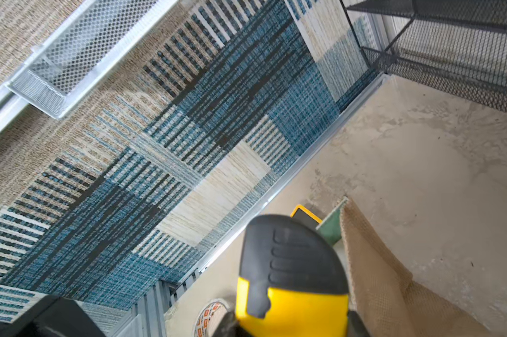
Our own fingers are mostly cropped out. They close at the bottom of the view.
Q1. pointing at the knife located at 291,305: required horizontal and vertical move
Say it as you would aloud.
A1. zero centimetres right, then two centimetres up

